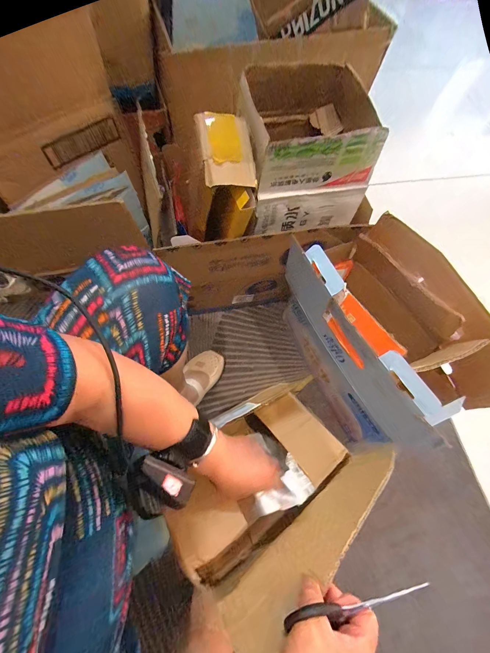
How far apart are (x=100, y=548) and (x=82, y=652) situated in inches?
2.67

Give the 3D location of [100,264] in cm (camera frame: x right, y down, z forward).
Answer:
(-18.0, -7.8, 32.6)

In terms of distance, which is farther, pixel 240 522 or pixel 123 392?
pixel 240 522

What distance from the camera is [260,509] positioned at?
0.347m

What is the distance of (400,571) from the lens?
0.541 m

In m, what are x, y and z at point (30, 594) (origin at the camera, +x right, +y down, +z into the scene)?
(-0.140, 0.175, 0.169)

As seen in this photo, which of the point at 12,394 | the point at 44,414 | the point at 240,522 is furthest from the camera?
the point at 240,522

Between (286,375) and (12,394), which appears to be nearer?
(12,394)

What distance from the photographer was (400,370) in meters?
0.354

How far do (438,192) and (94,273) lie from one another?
1.310m

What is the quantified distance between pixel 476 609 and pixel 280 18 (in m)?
1.156

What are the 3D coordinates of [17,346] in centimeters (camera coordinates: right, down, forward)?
(-16.6, 1.5, 19.0)

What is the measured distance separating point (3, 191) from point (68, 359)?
44.8cm

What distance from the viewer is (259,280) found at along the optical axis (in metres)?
0.635

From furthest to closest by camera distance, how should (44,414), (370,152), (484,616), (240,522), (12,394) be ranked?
(484,616)
(370,152)
(240,522)
(44,414)
(12,394)

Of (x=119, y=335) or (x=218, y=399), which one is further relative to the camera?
(x=218, y=399)

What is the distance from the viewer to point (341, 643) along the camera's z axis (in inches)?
8.59

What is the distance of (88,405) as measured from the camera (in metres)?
0.246

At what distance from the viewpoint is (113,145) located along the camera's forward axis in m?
0.559

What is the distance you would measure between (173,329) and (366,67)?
0.708 metres

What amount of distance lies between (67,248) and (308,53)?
23.77 inches

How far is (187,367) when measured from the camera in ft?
2.143

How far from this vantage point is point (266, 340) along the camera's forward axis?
736 millimetres
